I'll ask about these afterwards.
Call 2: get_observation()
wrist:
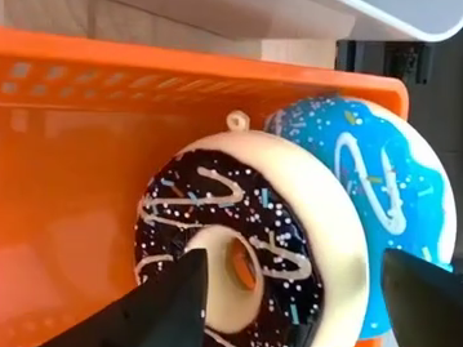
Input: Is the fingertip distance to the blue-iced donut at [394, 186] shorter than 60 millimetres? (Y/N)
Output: Y
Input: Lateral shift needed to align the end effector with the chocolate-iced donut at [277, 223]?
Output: left by 4 millimetres
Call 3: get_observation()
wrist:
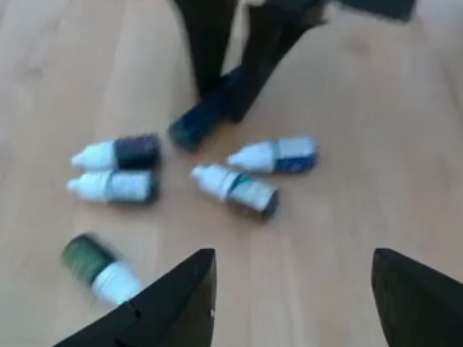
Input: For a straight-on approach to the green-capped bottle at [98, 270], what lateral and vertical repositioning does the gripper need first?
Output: left by 83 millimetres; down by 46 millimetres
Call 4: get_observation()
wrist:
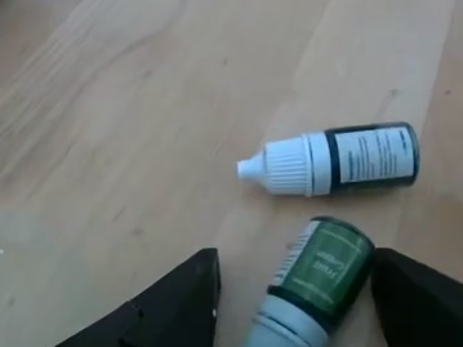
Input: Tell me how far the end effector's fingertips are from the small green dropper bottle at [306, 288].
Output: 15 millimetres
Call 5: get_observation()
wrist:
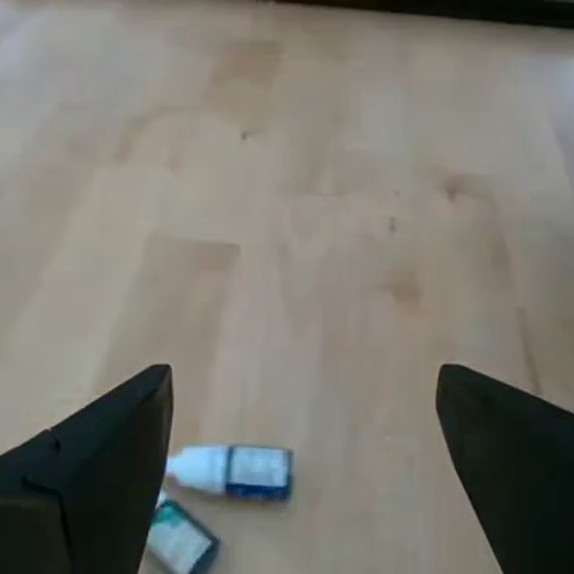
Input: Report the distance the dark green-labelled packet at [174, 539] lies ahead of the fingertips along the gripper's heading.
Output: 35 millimetres
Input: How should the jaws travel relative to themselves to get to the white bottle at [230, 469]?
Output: left by 19 millimetres; down by 68 millimetres; forward by 56 millimetres
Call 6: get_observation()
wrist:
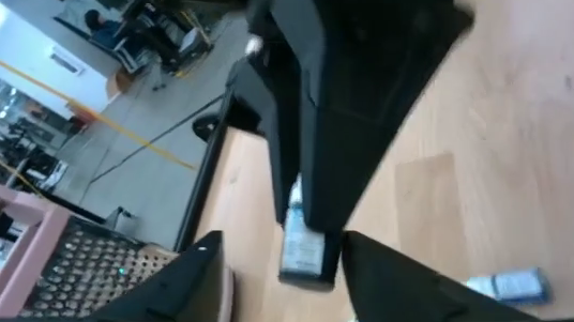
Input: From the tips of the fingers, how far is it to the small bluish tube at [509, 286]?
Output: 166 millimetres
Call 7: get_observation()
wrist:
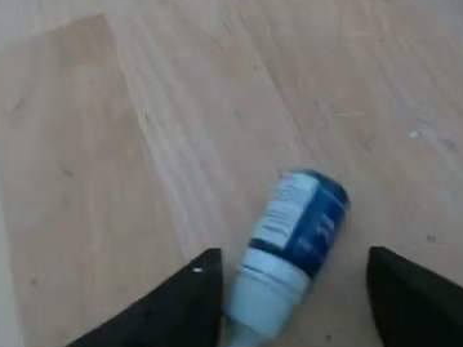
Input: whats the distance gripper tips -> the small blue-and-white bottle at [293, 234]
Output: 25 millimetres
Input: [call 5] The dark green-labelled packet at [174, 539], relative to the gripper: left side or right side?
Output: left
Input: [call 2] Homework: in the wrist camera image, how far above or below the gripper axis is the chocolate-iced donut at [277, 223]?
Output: up by 12 millimetres
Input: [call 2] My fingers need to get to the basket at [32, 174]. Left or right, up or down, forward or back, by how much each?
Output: left by 81 millimetres; up by 15 millimetres; forward by 29 millimetres
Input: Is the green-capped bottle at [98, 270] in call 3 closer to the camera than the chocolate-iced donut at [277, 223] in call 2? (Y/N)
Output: N
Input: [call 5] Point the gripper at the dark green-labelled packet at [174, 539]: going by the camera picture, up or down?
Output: down
